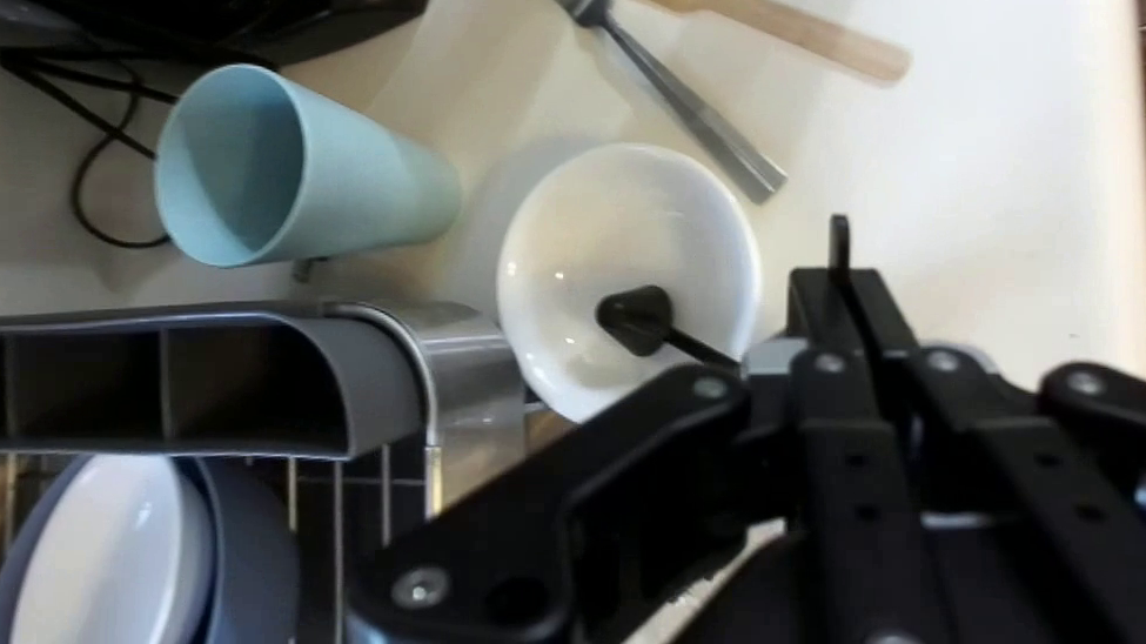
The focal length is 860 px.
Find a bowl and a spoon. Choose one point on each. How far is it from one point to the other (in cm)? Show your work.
Bowl: at (558, 226), depth ≈ 42.7 cm
Spoon: at (641, 321), depth ≈ 40.4 cm
Offset across the image ≈ 6.1 cm
Depth offset = 42.7 − 40.4 = 2.3 cm
Straight-line distance = √(offset across the image² + depth offset²) = √(6.1² + 2.3²) = 6.5 cm
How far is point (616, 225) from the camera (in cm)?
42.9
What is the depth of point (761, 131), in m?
0.417
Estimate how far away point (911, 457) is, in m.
0.126
